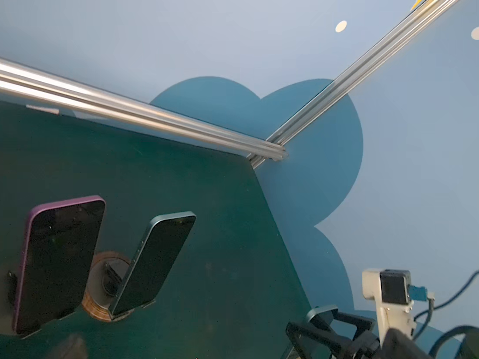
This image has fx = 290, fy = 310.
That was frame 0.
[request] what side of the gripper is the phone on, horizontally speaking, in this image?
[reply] left
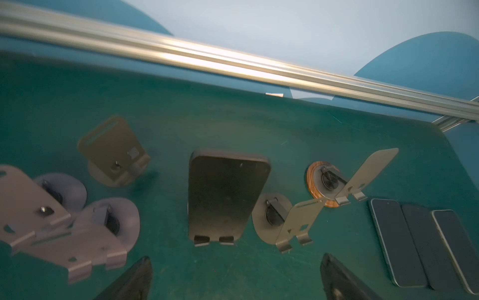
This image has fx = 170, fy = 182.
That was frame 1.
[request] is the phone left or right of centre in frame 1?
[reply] right
